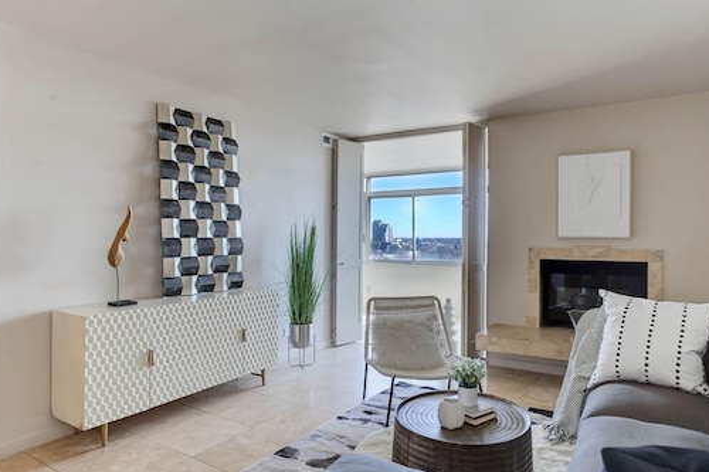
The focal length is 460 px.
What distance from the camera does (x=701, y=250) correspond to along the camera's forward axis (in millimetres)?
3555

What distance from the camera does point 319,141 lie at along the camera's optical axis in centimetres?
511

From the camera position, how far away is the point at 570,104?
3938mm

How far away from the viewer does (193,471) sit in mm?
2435

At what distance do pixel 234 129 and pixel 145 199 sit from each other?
104 cm

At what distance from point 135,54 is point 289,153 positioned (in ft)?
5.82

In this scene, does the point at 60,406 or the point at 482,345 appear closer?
the point at 60,406

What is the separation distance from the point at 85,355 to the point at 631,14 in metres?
3.50

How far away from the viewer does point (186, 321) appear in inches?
128

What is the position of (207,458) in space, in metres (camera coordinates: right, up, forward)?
(-0.81, -1.23, 2.57)

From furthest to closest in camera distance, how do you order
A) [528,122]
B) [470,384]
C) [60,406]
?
[528,122] > [60,406] > [470,384]

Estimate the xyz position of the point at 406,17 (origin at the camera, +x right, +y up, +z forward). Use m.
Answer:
(0.28, 1.16, 2.49)

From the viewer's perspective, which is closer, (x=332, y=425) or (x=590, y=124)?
(x=332, y=425)

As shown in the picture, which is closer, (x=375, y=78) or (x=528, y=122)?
(x=375, y=78)

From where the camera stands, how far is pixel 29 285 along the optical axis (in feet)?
9.41

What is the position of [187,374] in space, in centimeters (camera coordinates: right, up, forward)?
(-114, -96, 323)

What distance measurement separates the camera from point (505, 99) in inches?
153

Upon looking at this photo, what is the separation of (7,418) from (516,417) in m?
2.82

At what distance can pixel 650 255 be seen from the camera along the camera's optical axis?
147 inches

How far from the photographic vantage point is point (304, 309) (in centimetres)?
438

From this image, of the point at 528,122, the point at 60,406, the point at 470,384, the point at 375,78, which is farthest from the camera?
the point at 528,122

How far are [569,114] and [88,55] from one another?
3775 millimetres

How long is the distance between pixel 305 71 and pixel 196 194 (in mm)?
1272
